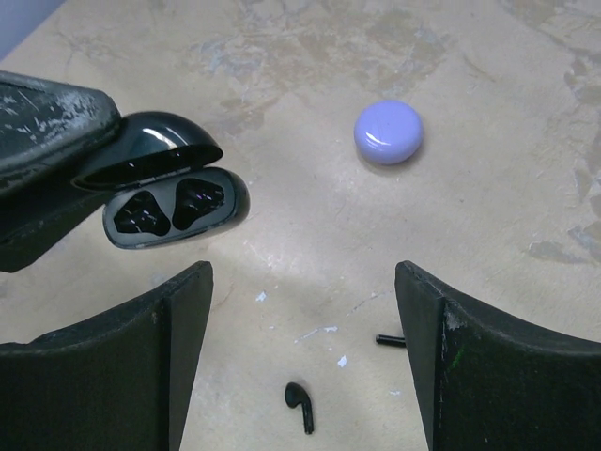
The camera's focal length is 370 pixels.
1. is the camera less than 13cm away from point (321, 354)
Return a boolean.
False
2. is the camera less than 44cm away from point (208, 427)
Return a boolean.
True
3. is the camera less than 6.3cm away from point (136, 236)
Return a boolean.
False
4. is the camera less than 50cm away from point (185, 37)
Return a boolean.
True
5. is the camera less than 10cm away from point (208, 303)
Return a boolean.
False
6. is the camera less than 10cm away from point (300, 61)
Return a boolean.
False
